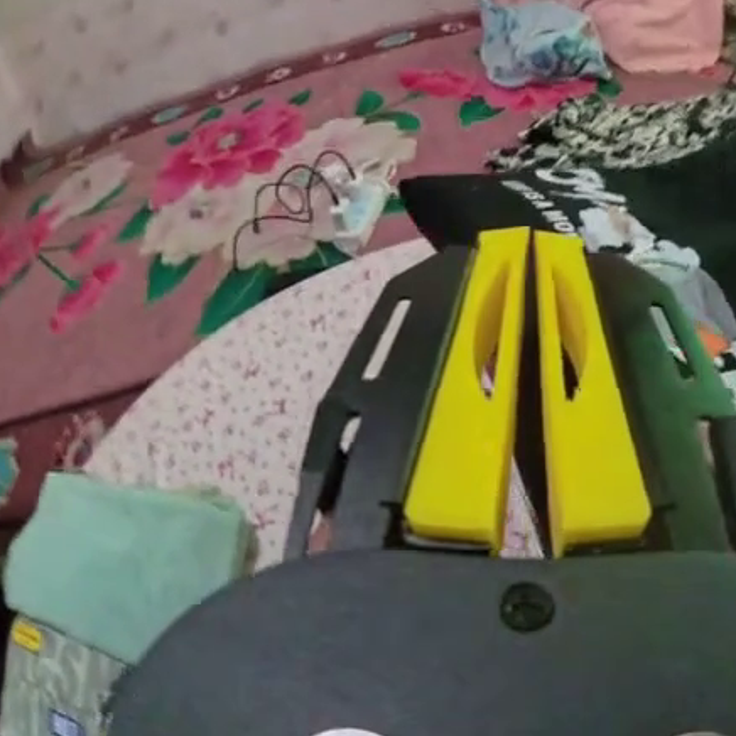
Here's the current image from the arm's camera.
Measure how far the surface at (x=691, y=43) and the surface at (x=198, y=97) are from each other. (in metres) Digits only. 1.91
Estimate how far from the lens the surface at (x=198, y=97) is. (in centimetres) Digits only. 180
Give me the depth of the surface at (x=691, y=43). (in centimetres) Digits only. 91
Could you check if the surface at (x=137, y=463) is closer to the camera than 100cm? Yes
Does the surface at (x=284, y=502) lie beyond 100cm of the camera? No
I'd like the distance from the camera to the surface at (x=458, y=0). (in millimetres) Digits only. 1678
